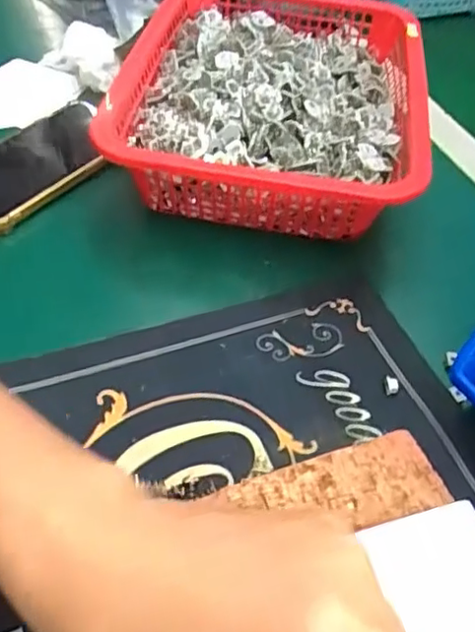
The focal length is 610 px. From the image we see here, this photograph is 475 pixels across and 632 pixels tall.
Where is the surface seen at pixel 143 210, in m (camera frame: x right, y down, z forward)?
(-0.080, -0.090, 0.509)

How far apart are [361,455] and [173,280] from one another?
0.35 m

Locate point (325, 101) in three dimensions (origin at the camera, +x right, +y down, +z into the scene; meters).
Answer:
(0.066, -0.160, 0.445)

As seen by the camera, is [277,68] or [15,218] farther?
[277,68]

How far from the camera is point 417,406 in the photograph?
340 millimetres

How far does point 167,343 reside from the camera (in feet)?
1.17

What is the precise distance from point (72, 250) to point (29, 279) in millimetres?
57

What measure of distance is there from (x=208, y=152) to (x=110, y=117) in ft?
0.24

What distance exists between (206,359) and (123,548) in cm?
18.7

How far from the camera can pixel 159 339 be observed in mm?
357

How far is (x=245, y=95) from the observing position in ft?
1.40

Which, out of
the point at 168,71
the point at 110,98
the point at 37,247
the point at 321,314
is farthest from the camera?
the point at 37,247

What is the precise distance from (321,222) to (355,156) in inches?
2.01

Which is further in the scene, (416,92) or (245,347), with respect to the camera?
(416,92)

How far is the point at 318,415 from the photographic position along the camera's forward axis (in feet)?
1.10

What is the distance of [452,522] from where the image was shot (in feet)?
0.82

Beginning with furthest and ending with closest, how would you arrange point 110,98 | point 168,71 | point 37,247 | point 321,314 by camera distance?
point 37,247 > point 168,71 > point 110,98 > point 321,314

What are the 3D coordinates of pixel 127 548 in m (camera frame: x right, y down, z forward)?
(-0.030, 0.064, 0.170)

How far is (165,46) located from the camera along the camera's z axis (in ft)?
1.55

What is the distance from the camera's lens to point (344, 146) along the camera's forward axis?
405 millimetres

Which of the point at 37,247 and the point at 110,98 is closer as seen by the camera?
the point at 110,98

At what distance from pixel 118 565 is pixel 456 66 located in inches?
29.88

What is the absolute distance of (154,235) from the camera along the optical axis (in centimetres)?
53.9
